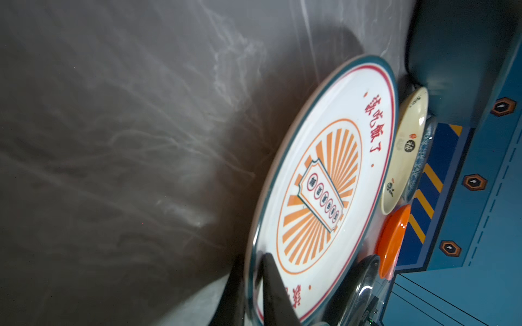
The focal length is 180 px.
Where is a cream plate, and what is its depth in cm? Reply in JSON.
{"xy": [412, 116], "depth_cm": 24.2}
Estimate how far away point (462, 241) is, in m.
0.536
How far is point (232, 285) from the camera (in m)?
0.070
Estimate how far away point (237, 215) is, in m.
0.091
